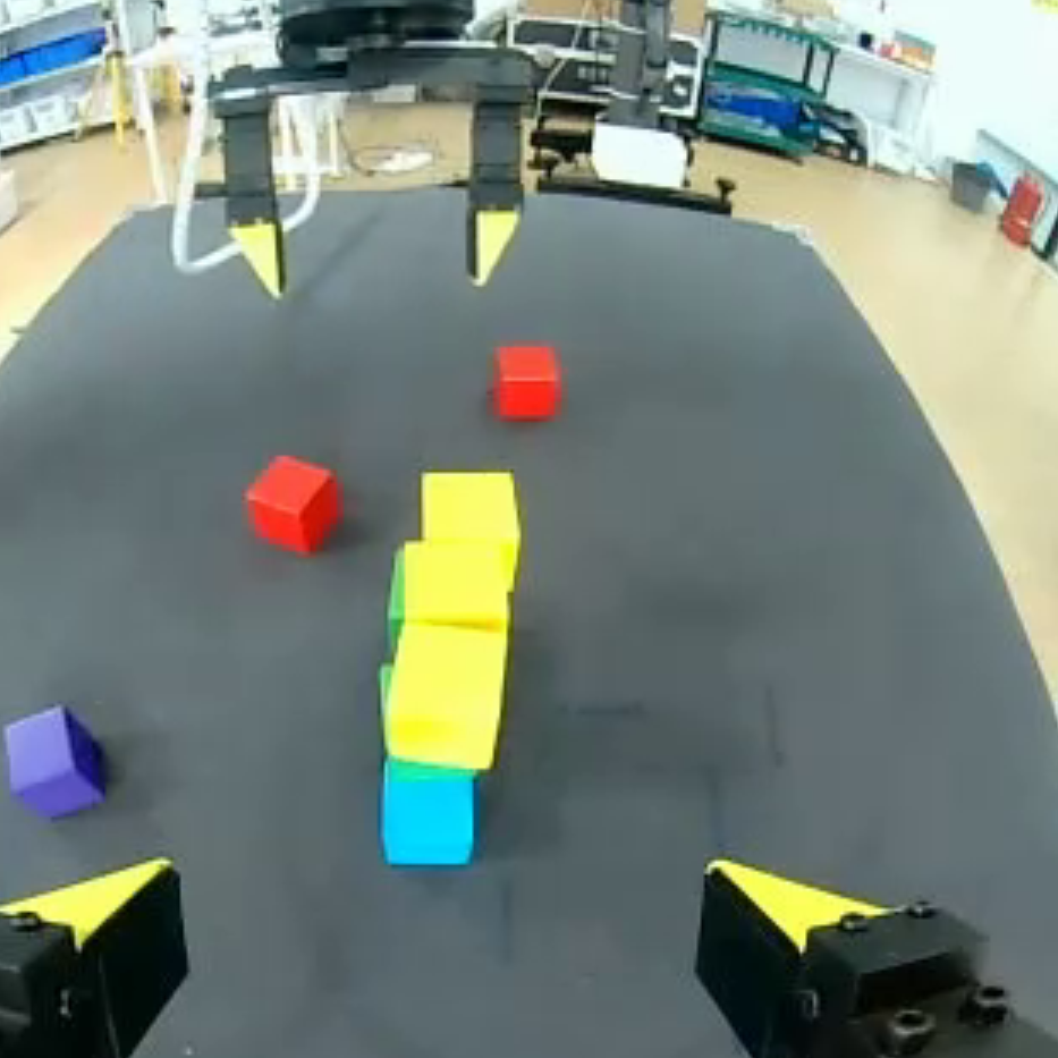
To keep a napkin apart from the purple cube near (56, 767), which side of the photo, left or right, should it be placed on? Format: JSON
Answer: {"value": "right"}
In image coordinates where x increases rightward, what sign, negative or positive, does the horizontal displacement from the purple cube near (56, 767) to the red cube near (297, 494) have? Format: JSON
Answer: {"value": "positive"}
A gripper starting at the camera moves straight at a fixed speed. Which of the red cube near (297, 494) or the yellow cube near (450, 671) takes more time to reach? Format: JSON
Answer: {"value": "the red cube"}
